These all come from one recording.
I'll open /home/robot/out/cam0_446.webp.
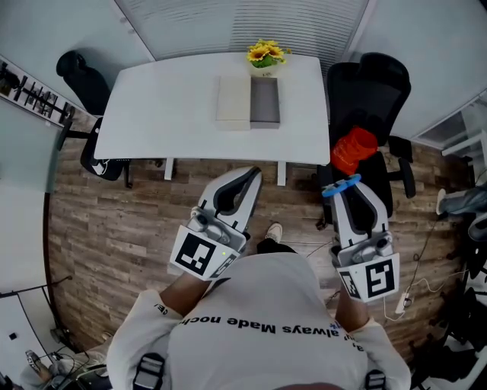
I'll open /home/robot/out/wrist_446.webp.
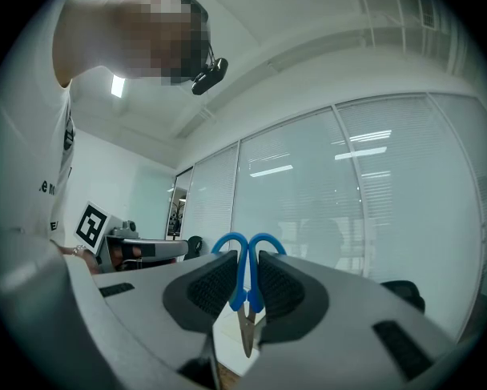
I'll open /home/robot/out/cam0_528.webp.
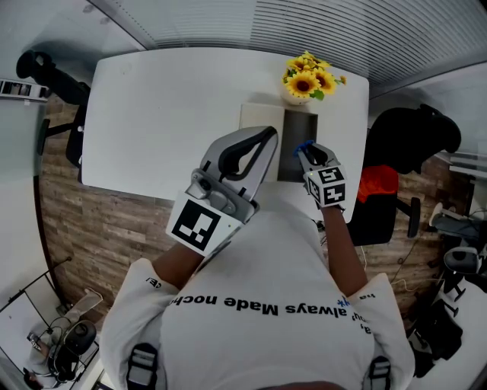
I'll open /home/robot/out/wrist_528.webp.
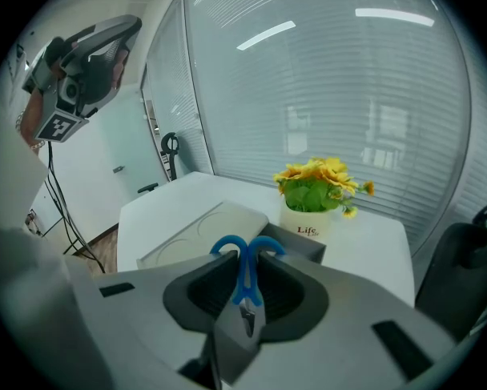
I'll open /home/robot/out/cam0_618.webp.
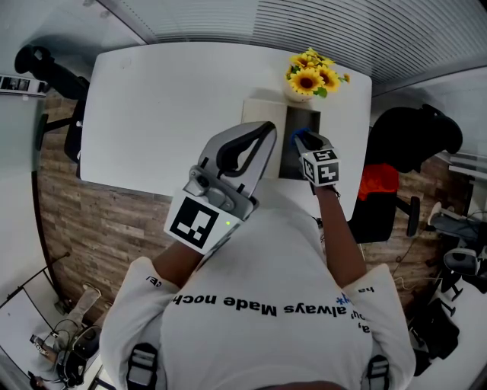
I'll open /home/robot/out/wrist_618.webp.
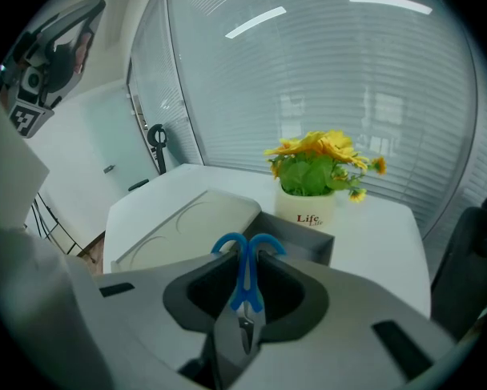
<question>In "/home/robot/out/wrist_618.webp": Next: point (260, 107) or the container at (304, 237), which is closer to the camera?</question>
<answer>The container at (304, 237).</answer>
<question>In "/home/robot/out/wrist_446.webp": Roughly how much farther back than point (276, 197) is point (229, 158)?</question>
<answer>~0.48 meters.</answer>
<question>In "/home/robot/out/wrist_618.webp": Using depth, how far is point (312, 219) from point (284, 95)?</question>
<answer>~0.33 meters.</answer>
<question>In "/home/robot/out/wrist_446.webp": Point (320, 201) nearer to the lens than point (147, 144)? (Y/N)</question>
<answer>Y.</answer>
